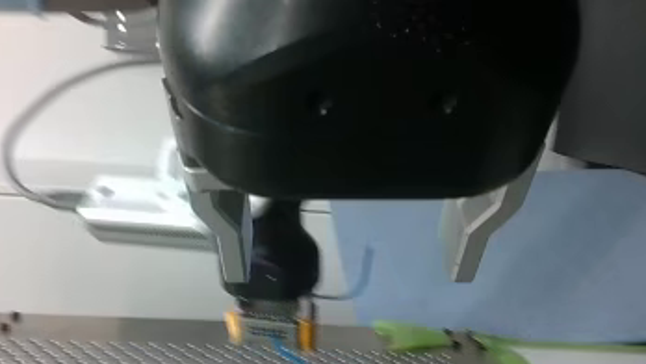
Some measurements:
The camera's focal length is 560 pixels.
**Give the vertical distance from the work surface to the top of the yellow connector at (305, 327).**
0.123 m

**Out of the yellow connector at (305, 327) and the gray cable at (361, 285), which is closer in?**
the yellow connector

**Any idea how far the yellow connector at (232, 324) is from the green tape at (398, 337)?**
0.286 m

